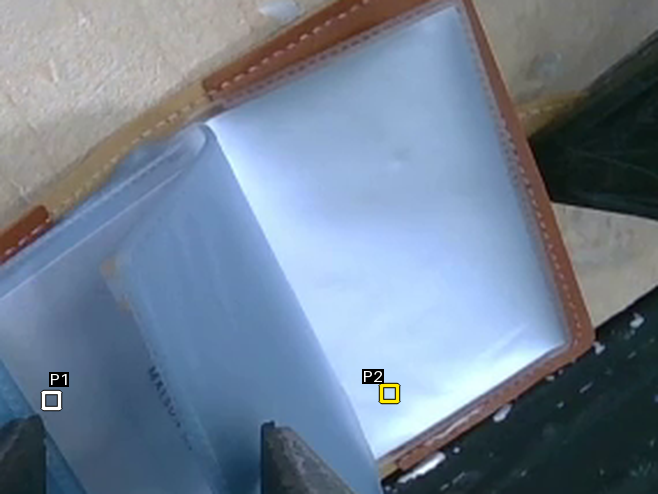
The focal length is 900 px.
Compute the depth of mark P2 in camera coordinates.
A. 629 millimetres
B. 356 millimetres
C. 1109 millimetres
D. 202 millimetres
D

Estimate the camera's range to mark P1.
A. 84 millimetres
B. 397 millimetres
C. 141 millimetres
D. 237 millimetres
C

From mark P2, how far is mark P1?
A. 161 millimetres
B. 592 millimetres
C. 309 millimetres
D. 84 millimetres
D

